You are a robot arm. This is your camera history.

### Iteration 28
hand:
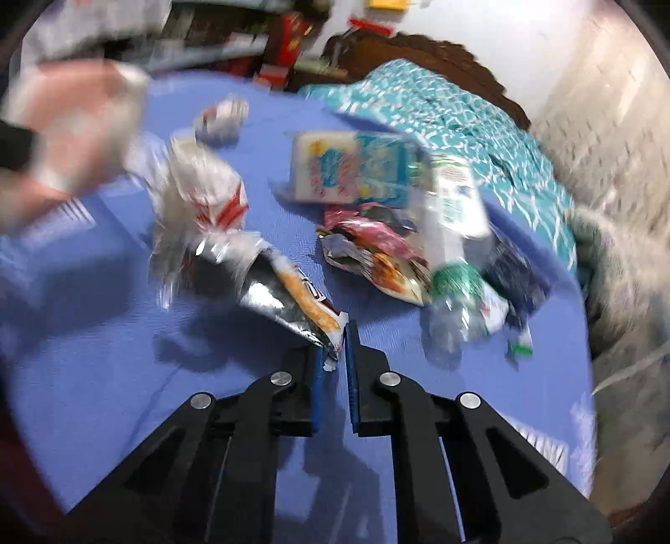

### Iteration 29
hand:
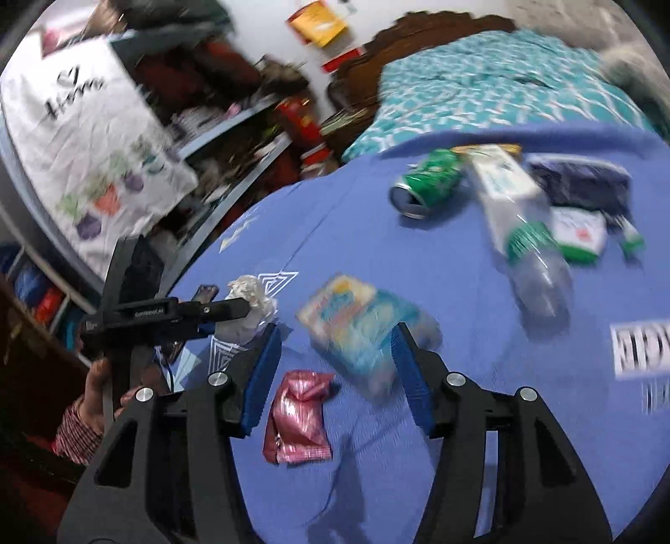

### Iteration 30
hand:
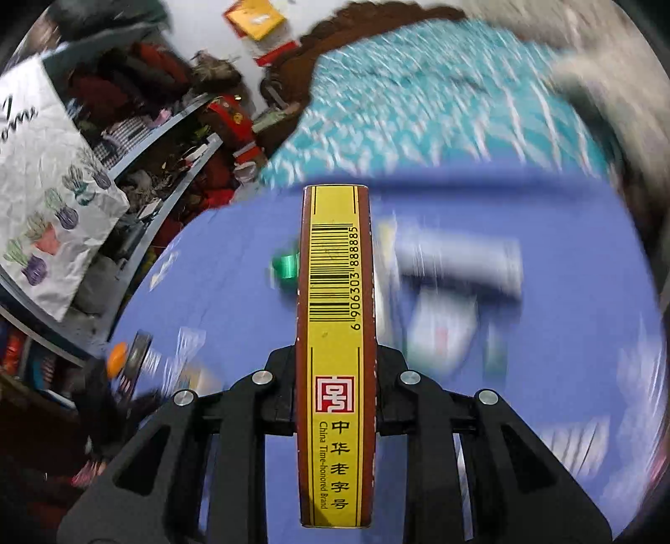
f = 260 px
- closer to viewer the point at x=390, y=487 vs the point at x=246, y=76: point at x=390, y=487
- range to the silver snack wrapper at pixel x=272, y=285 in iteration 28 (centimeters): 10.8
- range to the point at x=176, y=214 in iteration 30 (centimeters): 131.0
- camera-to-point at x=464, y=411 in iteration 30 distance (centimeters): 6.4
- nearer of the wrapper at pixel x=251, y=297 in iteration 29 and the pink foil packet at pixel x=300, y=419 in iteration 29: pink foil packet
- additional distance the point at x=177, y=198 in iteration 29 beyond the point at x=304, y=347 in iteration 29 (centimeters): 66.4
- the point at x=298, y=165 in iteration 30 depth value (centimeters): 58.4
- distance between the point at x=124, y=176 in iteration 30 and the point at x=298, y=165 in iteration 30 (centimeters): 121.6
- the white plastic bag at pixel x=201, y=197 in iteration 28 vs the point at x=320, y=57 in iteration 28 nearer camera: white plastic bag at pixel x=201, y=197 in iteration 28
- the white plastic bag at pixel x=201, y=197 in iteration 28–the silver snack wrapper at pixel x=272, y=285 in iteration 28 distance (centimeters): 4.9
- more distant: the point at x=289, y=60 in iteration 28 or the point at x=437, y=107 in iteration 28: point at x=289, y=60 in iteration 28
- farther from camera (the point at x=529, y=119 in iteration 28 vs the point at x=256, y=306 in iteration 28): point at x=529, y=119 in iteration 28
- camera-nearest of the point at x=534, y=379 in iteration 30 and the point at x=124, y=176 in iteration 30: point at x=534, y=379 in iteration 30
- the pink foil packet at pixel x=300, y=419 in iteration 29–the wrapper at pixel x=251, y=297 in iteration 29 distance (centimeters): 12.4
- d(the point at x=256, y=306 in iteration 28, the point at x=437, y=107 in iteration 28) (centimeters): 147.0
